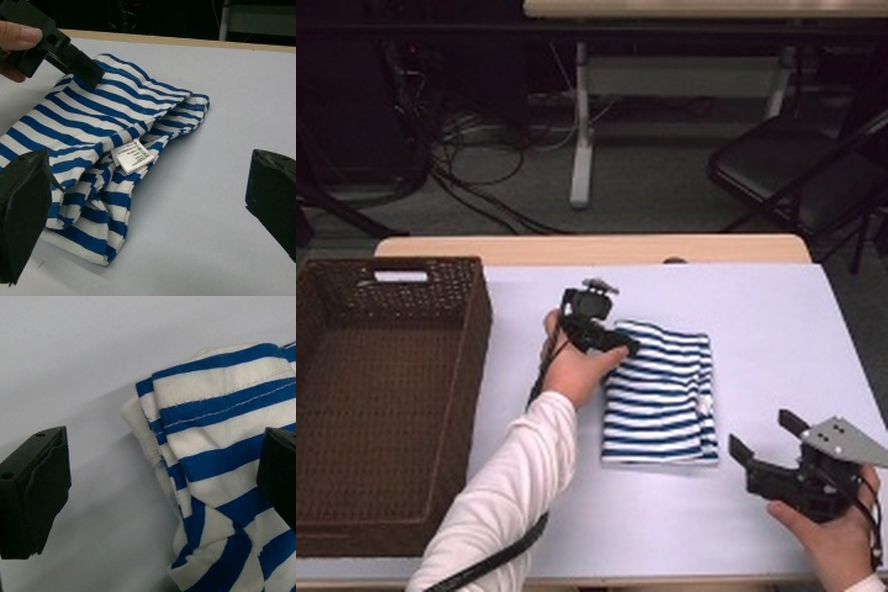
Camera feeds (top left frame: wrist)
**open gripper how much for the small white label at (136, 154) in inches? Round it.**
Maybe 1 inch.

**Give me the depth of the small white label at (136, 154). (Unit: inches) Round it.**
The depth is 8 inches.

